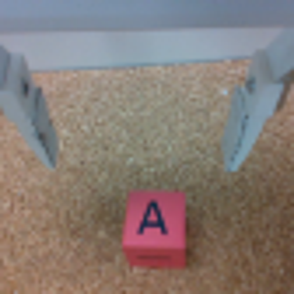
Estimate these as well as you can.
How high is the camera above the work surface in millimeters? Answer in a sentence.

The lens's height over the work surface is 227 mm.

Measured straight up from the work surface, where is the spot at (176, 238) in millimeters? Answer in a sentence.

The spot at (176, 238) is 35 mm above the work surface.

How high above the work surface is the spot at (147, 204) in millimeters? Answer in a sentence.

Measured up from the work surface, the spot at (147, 204) is at 35 mm.

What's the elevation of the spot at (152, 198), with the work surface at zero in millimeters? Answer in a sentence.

Relative to the work surface, the height of the spot at (152, 198) is 35 mm.

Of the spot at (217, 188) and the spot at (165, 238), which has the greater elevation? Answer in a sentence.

The one that's higher is the spot at (165, 238).

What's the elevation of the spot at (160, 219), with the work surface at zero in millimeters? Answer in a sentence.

Measured up from the work surface, the spot at (160, 219) is at 35 mm.

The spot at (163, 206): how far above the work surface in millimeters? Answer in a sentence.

Relative to the work surface, the height of the spot at (163, 206) is 35 mm.

